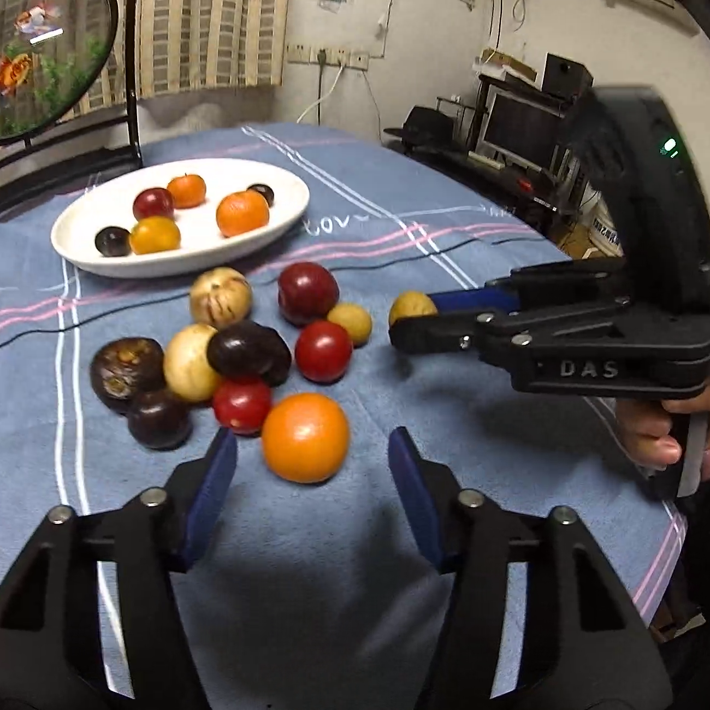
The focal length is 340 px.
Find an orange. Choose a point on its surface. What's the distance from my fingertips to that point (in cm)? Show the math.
Where the fingertips would meet: at (310, 434), depth ≈ 13.1 cm
Orange: at (306, 435), depth ≈ 12.5 cm
Forward = object depth - fingertip depth = 12.5 - 13.1 = -0.6 cm
Right of the fingertips ≈ -0.2 cm
Down from the fingertips ≈ -0.1 cm
Total distance = sqrt(forward^2 + right^2 + down^2) = sqrt((-0.6)^2 + (-0.2)^2 + (-0.1)^2) = 0.6 cm
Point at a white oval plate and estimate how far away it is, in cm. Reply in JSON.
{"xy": [106, 205], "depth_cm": 30.0}
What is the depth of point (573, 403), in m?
0.178
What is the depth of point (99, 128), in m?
0.338
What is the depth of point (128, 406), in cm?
14.8
